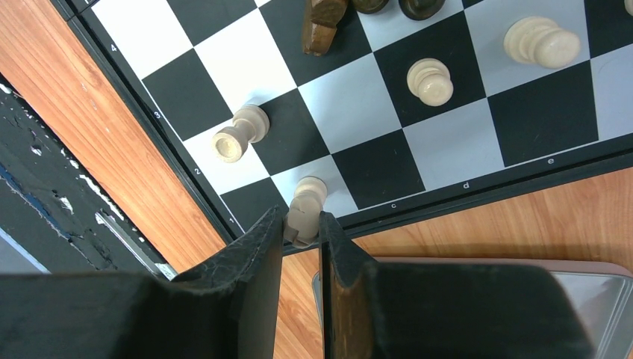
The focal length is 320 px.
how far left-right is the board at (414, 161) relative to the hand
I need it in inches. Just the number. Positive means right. 2.1
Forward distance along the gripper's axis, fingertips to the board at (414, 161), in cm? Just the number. 2.0
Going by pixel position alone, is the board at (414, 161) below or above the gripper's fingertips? above
